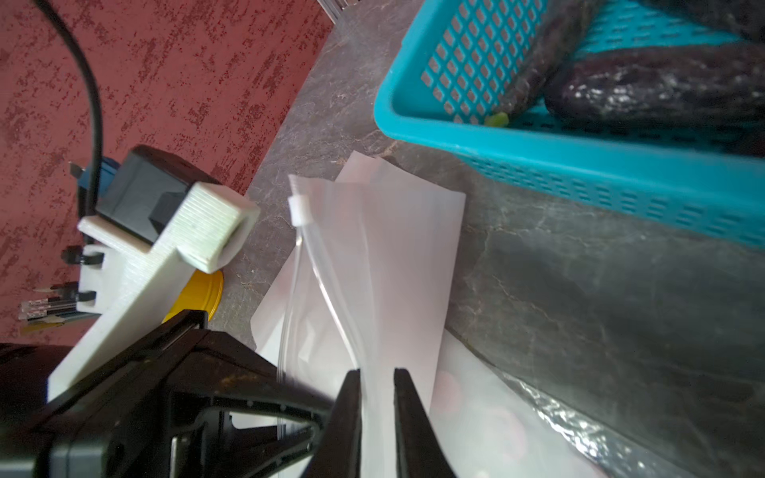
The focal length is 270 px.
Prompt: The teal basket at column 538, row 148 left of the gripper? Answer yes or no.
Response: no

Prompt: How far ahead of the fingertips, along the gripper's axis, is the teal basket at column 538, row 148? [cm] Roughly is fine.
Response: about 4 cm

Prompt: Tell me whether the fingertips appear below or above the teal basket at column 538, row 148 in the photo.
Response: below

